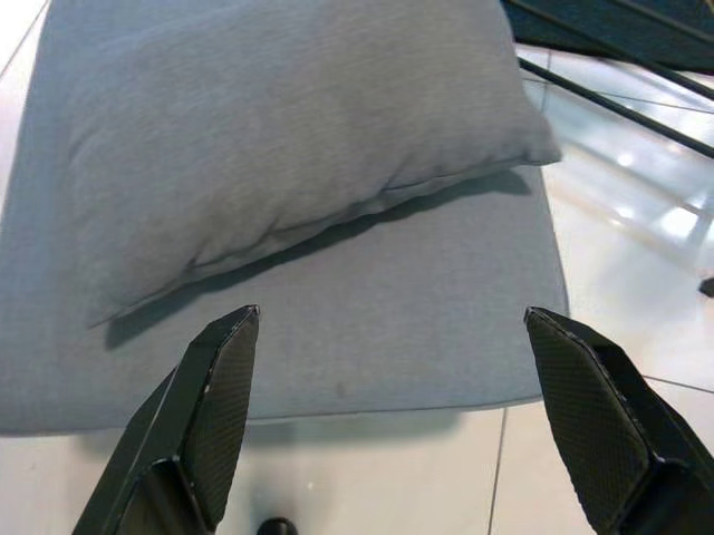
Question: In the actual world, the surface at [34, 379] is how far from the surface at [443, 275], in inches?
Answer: Best guess: 14.0 in.

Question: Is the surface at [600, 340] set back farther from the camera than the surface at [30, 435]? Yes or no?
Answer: no

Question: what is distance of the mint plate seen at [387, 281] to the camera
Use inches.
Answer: There isn't a mint plate in this view.

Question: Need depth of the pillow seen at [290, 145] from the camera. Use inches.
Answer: I'd estimate 12.7 in.

